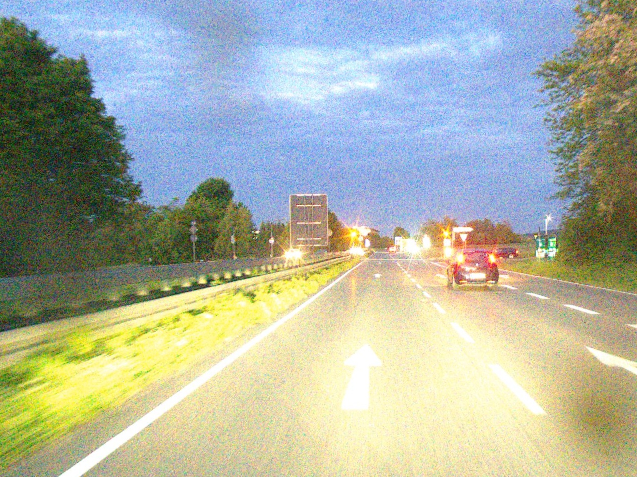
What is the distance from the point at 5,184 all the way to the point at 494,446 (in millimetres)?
33791

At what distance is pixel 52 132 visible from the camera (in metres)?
39.1

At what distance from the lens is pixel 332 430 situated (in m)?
6.86

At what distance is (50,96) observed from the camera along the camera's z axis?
3924cm

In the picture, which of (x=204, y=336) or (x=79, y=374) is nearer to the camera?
(x=79, y=374)

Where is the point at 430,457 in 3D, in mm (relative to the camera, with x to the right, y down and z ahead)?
(831, 1550, 5918)

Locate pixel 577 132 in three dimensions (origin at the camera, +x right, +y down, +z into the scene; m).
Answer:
(14.65, -5.73, 44.69)

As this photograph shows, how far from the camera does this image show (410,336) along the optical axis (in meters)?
14.3

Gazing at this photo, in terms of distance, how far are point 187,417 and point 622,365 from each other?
6043mm

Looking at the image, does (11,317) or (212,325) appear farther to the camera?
(212,325)

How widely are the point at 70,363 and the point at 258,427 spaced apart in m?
1.95

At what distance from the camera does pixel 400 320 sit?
1736 cm

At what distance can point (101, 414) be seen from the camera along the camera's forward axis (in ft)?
24.4

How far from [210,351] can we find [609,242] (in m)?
39.2

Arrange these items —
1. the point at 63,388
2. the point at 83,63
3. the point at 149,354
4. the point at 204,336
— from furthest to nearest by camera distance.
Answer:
1. the point at 83,63
2. the point at 204,336
3. the point at 149,354
4. the point at 63,388

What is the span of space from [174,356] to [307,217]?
4377cm

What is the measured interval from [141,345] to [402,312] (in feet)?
34.1

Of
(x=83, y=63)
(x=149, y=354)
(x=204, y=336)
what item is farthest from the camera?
(x=83, y=63)

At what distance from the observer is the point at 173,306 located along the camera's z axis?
42.8ft

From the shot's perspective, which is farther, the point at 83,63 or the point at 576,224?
the point at 576,224

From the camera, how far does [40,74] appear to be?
42.4 meters

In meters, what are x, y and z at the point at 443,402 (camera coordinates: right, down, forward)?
(1.25, 1.58, 8.04)

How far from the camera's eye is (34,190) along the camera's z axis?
39796 millimetres
